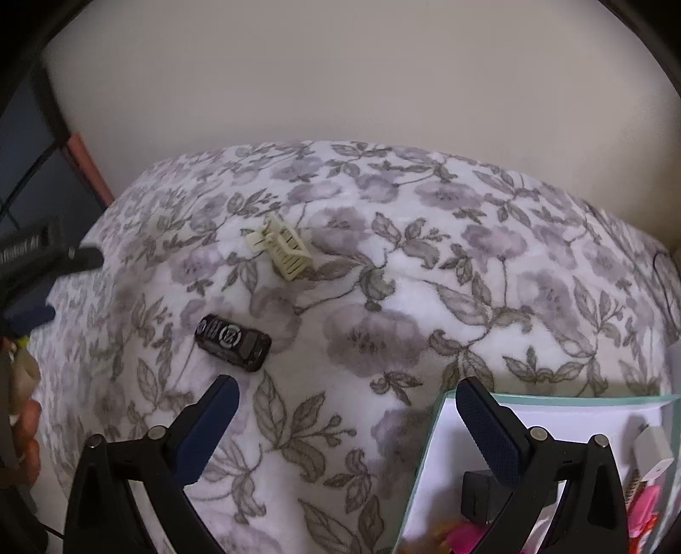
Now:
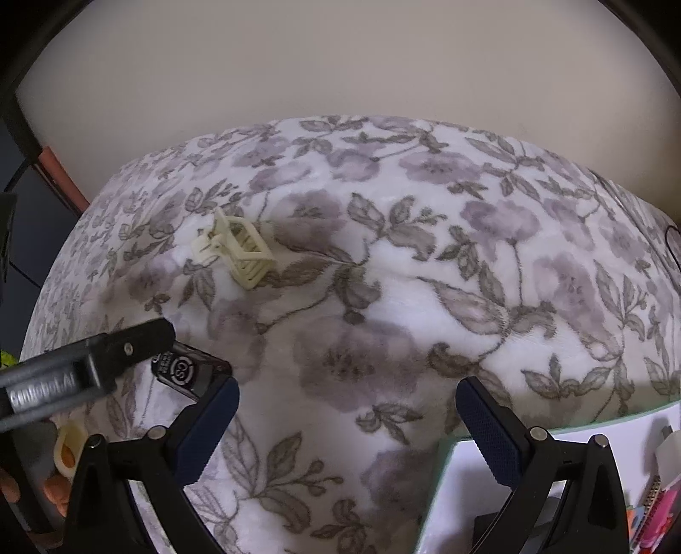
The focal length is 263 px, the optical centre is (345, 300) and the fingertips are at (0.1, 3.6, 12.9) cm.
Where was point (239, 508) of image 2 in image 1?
[262, 459]
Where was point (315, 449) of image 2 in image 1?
[335, 406]
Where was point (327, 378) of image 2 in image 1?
[350, 350]
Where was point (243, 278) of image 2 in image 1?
[284, 271]
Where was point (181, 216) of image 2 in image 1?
[223, 216]
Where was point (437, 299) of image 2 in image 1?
[437, 296]
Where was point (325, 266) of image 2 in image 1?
[352, 267]
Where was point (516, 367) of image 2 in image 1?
[498, 353]
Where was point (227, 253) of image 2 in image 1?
[276, 248]
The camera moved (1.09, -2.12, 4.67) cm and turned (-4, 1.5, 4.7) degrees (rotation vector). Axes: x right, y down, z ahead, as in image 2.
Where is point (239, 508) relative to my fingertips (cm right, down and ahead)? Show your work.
Match in image 1: (262, 459)
Lens distortion: too large to triangulate
Depth ≈ 11.3 cm
Right of the camera ≈ -6.4 cm
Down from the camera ≈ 12.7 cm
Offset = (right, down, depth) - fingertips = (-6.4, 12.7, 11.3) - (0.1, 3.6, 12.9) = (-6.5, 9.1, -1.6) cm
Would closing now pinch that exact spot? no
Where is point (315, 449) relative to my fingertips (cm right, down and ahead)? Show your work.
Match in image 1: (335, 406)
Lens distortion: too large to triangulate
Depth ≈ 12.7 cm
Right of the camera ≈ -1.6 cm
Down from the camera ≈ 8.2 cm
Offset = (right, down, depth) - fingertips = (-1.6, 8.2, 12.7) - (0.1, 3.6, 12.9) = (-1.7, 4.6, -0.2) cm
Would closing now pinch that exact spot? no
